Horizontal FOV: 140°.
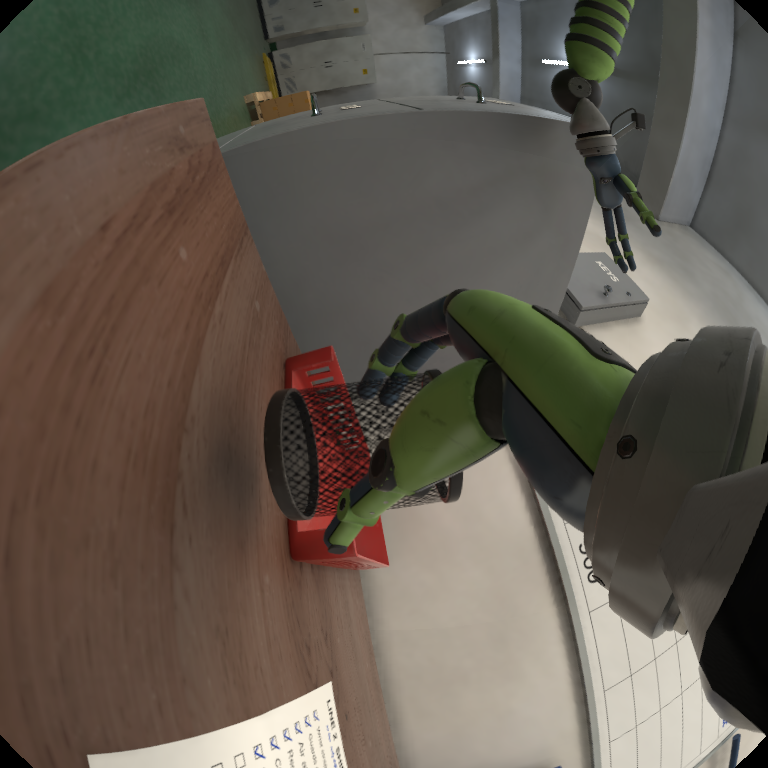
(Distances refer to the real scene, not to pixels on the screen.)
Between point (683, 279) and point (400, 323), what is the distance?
180.9 centimetres

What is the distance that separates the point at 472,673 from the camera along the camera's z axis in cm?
41.0

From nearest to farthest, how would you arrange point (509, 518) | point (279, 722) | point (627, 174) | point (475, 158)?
point (279, 722) → point (475, 158) → point (509, 518) → point (627, 174)

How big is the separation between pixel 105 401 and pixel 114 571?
69 millimetres

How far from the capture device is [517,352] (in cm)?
7.3

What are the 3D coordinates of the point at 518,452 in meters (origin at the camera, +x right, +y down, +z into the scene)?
(0.031, 0.016, 0.067)

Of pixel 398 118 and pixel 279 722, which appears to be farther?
pixel 398 118

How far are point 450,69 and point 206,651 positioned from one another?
25.482 ft

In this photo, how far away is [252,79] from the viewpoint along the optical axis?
237.7 cm

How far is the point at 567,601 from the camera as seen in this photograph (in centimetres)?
45.2

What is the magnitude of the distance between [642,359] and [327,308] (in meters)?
0.978

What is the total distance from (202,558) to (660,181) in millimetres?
2719

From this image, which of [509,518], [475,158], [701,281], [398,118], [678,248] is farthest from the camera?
[678,248]

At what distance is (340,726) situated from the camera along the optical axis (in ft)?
0.612

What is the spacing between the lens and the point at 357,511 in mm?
134

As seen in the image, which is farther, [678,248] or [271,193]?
[678,248]

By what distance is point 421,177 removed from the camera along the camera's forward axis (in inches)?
15.68

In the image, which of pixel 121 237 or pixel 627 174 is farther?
pixel 627 174

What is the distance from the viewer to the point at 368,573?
1.842 ft

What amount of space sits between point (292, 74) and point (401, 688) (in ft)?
23.815

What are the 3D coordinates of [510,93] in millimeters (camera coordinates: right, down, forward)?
(1708, -3922, 2683)

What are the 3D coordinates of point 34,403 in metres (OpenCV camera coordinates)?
(-0.116, 0.006, 0.057)

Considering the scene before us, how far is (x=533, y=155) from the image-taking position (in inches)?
14.62
